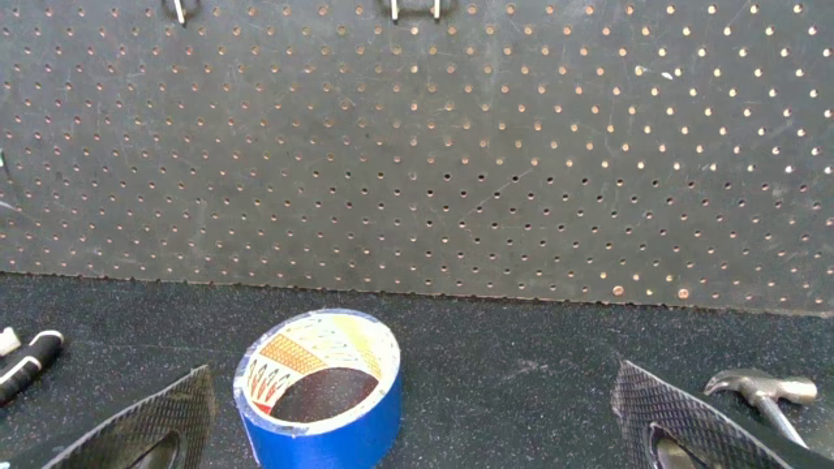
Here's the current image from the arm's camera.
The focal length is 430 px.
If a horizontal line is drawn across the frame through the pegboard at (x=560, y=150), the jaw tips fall below it.
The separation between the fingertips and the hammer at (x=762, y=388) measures 269mm.
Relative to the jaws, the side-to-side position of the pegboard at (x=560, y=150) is 101mm right.
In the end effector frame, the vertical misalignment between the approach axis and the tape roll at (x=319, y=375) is 146mm down.
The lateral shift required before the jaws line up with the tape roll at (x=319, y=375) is 68mm left.
